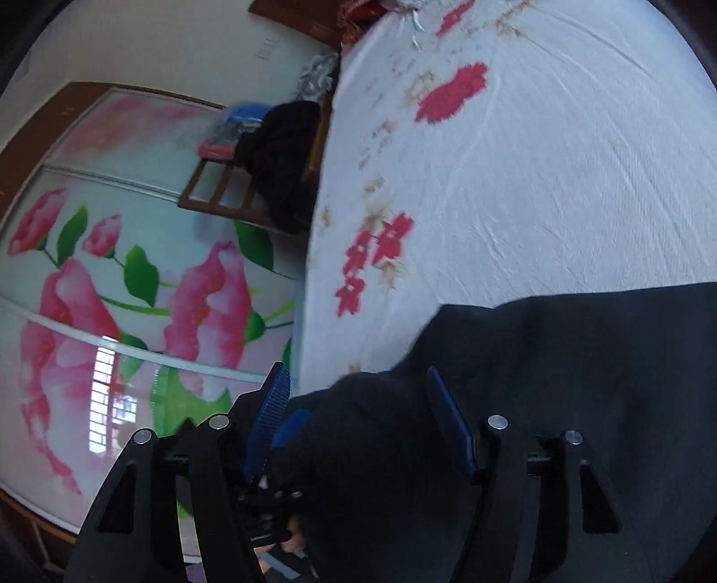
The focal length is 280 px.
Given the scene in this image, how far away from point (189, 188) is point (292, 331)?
2.659ft

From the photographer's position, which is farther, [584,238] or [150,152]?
[150,152]

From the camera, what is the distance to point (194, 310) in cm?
105.2

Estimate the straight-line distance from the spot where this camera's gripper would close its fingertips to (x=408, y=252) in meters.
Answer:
0.123

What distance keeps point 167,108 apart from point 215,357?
1617 millimetres

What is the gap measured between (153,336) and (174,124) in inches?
50.34

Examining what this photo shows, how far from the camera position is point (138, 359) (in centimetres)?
84.2

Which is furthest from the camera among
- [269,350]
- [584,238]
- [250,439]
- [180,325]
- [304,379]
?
[269,350]

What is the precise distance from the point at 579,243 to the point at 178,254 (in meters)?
1.347

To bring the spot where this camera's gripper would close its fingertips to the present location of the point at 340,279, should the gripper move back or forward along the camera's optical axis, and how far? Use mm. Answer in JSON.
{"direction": "forward", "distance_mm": 181}

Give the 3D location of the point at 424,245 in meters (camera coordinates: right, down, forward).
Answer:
(0.050, -0.042, 0.204)

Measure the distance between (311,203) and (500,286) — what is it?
2.764ft

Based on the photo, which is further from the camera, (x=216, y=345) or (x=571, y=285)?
(x=216, y=345)

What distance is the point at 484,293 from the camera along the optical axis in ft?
0.489

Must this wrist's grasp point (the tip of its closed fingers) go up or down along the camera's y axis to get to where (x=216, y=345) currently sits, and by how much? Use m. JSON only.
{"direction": "down", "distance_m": 0.154}

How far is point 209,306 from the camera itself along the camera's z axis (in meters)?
1.097

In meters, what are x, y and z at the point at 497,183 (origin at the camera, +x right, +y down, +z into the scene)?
(0.091, -0.077, 0.154)

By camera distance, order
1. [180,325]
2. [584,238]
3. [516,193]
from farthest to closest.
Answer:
[180,325] > [516,193] > [584,238]

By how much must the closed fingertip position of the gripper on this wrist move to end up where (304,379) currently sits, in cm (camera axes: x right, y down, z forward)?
(-7.0, 6.2, 20.5)

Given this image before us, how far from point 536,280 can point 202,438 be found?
0.519 feet

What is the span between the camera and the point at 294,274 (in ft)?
4.536

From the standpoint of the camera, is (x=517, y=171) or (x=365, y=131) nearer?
(x=517, y=171)

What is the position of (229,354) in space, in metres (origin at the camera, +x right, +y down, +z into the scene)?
(-0.561, 0.235, 1.095)

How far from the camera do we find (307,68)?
1162 millimetres

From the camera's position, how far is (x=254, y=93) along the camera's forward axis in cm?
136.1

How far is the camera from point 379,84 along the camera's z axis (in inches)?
15.53

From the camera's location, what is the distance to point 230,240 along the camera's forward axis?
1220 mm
